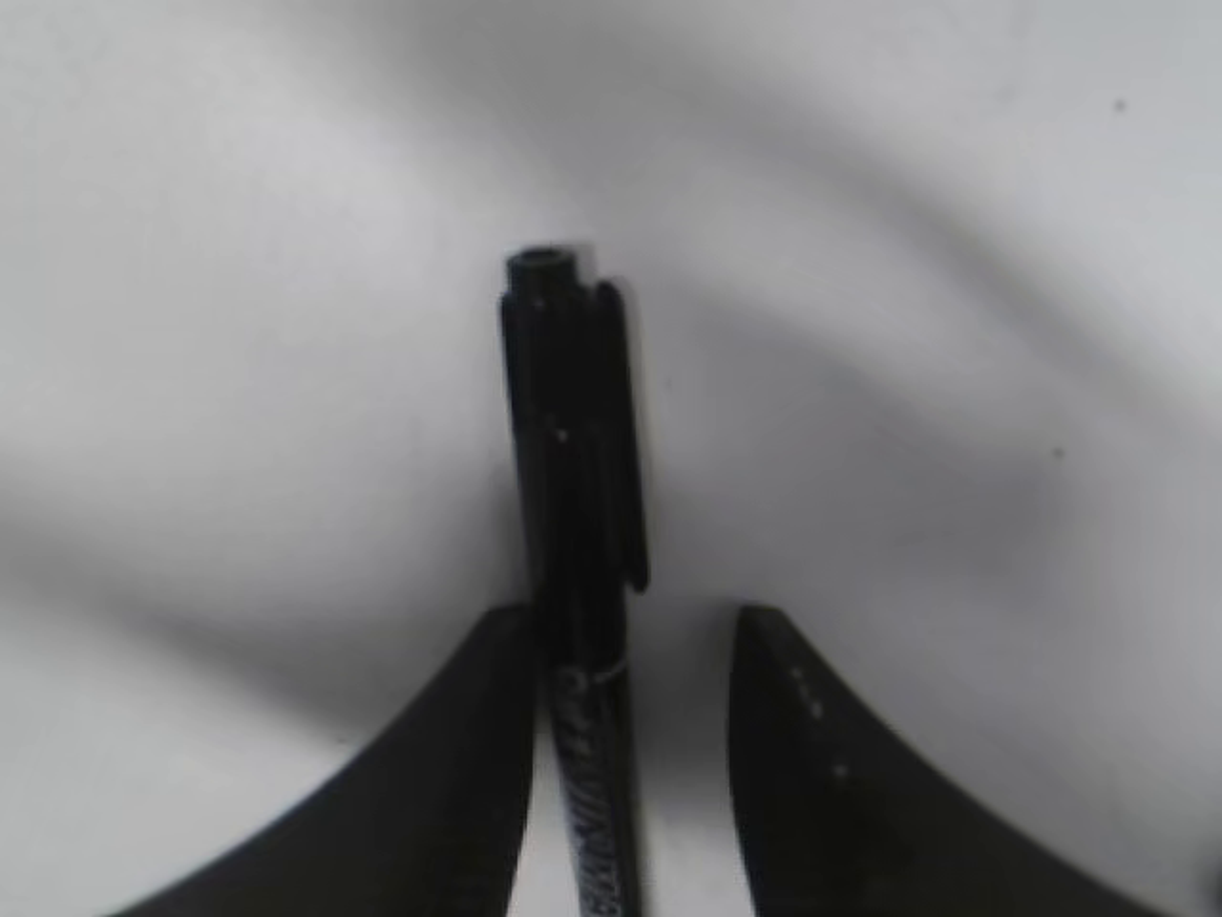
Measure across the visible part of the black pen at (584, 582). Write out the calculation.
Real size ≈ 1.5 cm
Edges: (532, 587), (648, 576)
Size in the image = sqrt((648 - 532)^2 + (587 - 576)^2) = 117 px
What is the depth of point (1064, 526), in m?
0.119
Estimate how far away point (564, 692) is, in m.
0.113
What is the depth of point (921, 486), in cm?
11.6
